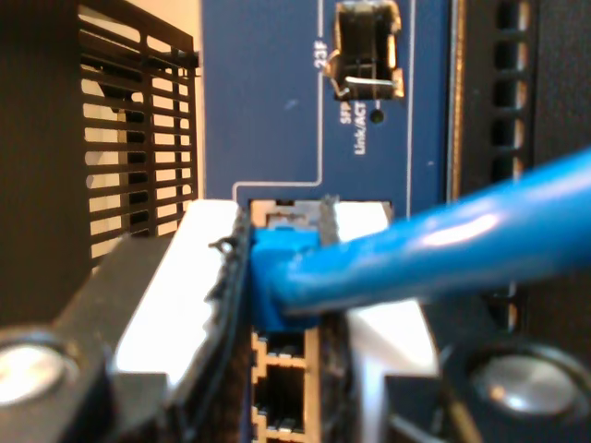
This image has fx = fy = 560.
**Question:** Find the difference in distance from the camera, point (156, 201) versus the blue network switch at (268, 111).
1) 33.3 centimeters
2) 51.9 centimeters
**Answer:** 1

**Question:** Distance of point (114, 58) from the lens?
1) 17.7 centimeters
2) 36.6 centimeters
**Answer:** 2

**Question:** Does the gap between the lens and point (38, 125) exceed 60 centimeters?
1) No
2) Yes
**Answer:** 1

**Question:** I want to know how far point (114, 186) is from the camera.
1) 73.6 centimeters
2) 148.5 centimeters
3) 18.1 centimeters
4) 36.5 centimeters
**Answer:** 4

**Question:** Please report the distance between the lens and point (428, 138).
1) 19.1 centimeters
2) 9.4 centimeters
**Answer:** 2

